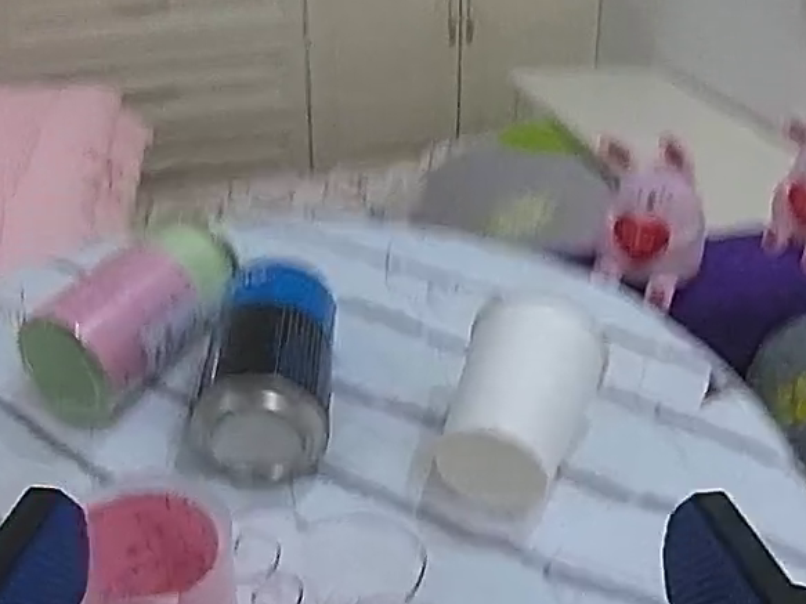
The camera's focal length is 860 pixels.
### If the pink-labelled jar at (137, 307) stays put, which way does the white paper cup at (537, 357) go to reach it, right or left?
Left.

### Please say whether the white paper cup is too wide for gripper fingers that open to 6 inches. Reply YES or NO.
NO.

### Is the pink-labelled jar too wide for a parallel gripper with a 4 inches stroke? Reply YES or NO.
NO.

